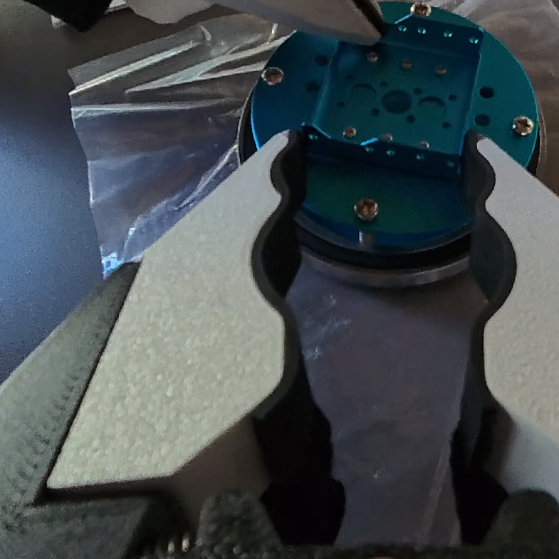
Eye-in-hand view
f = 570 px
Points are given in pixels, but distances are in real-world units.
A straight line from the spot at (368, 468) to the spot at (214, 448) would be 3.8 inches long.
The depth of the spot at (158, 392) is 3.1 inches.
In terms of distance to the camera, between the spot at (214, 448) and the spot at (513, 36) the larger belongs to the spot at (513, 36).
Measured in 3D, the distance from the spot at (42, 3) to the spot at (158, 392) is 5.0 inches.
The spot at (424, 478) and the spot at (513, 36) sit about 5.9 inches from each other.
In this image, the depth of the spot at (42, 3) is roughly 6.3 inches.
